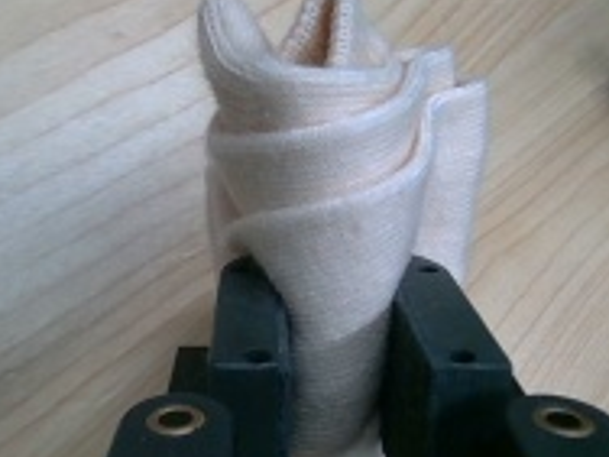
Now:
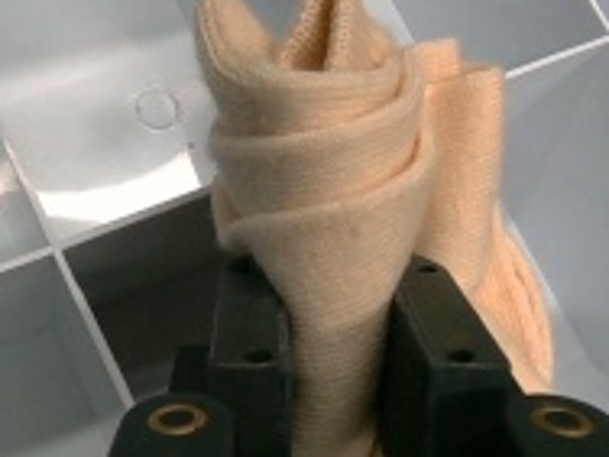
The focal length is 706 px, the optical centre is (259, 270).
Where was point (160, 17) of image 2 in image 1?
out of view
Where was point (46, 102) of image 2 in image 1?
out of view
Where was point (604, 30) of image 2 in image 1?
out of view
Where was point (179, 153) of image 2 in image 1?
out of view
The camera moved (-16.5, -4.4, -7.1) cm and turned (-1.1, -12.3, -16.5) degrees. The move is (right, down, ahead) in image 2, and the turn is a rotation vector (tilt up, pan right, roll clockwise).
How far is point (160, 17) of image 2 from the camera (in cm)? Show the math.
Match in image 1: out of view, so can't triangulate
Depth: about 18.1 cm
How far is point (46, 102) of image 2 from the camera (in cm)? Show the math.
Match in image 1: out of view, so can't triangulate
Depth: about 16.7 cm
